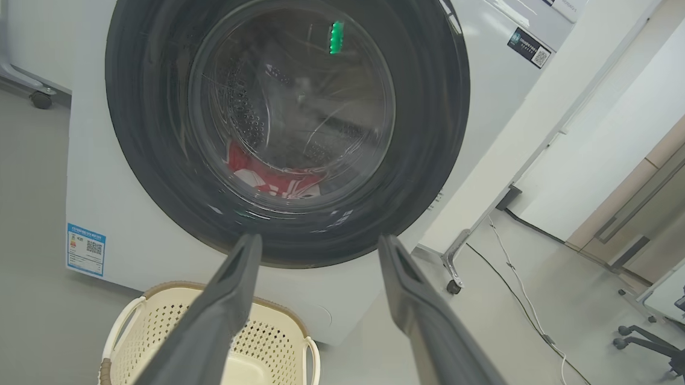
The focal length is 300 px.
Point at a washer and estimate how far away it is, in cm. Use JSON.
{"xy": [280, 99], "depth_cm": 46.7}
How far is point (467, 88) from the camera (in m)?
0.35
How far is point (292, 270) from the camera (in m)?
0.55
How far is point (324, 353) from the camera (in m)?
0.68
